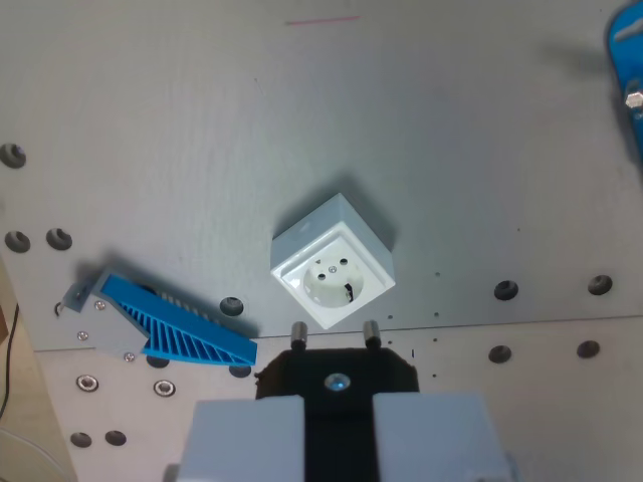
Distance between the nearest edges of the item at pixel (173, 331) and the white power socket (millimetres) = 68
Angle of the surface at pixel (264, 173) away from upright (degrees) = 90
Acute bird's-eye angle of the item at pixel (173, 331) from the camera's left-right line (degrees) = 30
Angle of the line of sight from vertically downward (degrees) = 28
